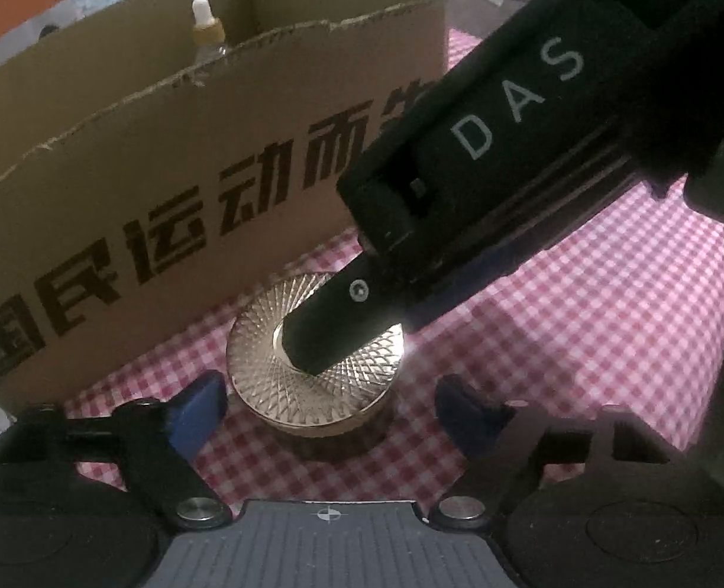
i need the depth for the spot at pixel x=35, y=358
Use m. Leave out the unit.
0.139

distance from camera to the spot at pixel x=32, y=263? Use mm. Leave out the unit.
117

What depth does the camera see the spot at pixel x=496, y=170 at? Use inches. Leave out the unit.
2.5

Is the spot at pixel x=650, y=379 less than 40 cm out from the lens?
Yes.

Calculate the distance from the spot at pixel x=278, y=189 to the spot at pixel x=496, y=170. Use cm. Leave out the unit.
12.3

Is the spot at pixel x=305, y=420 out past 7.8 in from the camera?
No.

